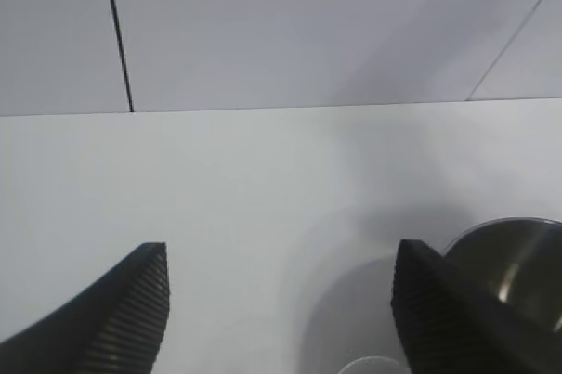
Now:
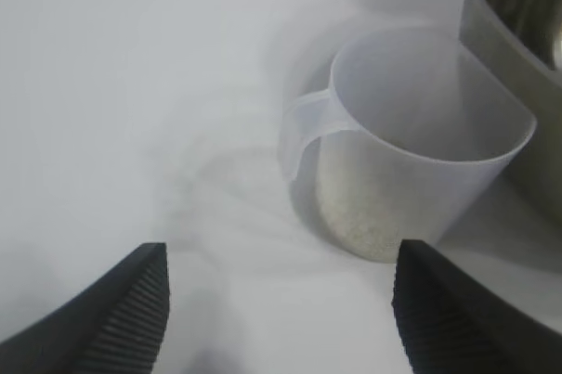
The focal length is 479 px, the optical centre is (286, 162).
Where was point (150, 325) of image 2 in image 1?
on the gripper
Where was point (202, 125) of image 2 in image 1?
[213, 358]
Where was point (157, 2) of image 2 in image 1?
[184, 219]
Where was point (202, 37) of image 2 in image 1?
[216, 261]
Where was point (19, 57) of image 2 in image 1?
[80, 278]
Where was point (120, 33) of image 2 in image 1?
hidden
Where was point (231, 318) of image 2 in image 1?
out of view
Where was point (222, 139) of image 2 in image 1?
[227, 373]
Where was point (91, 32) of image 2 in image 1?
hidden
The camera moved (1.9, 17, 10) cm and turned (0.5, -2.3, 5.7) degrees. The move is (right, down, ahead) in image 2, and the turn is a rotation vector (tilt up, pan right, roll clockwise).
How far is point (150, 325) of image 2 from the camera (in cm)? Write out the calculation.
Match in image 1: it moves with the camera, so can't triangulate
Depth ≈ 10.9 cm
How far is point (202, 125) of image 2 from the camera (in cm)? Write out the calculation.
Match in image 1: (213, 358)
Lens distortion: small
Without the rotation = (213, 358) rotated by (-0.5, 2.3, -5.7) degrees = (252, 367)
Shift in y = 367 - 125 = 242 px
Pixels from centre = 367 - 162 = 205 px
Depth = (focal length · move down - pixels from centre · move ahead) / shift = (479 · 17 - 205 · 10) / 242 = (8143 - 2050) / 242 = 6093 / 242 = 25.2 cm
